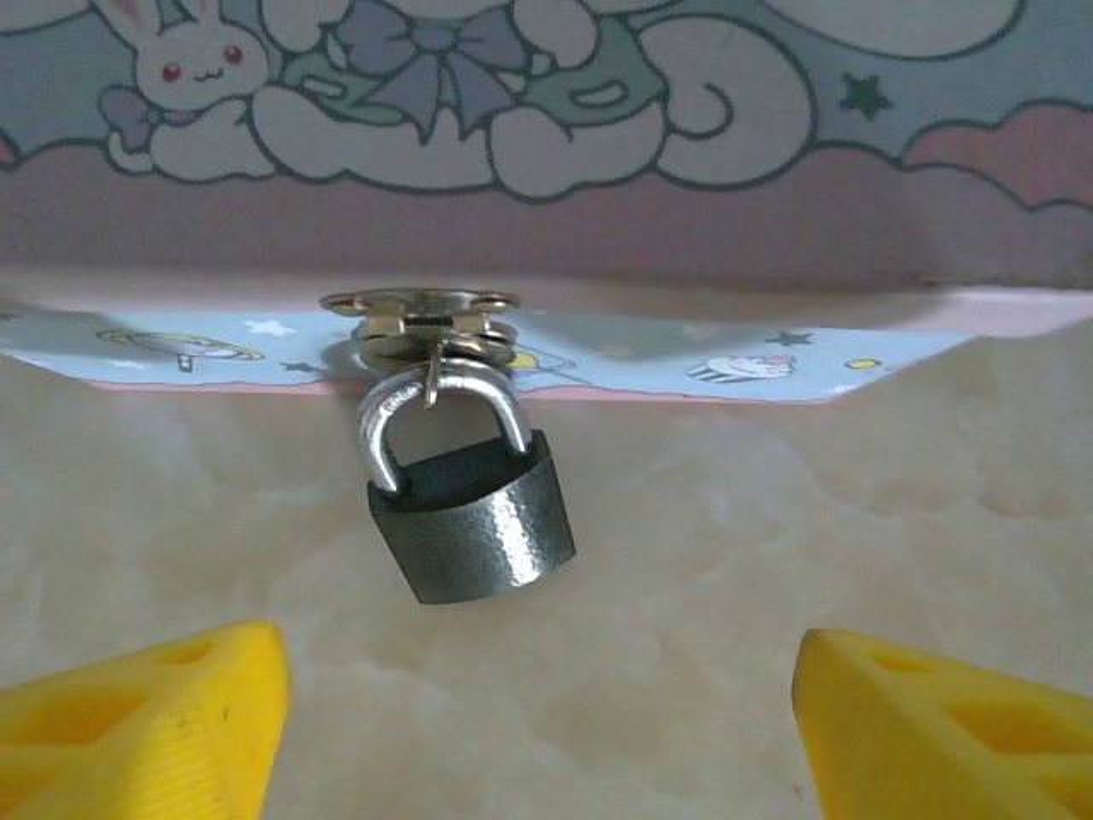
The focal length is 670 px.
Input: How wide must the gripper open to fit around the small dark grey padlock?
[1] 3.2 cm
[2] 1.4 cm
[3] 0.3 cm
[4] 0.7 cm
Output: 1
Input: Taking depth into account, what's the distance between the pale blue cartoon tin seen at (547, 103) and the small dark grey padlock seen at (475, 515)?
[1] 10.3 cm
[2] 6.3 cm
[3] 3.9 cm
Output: 2
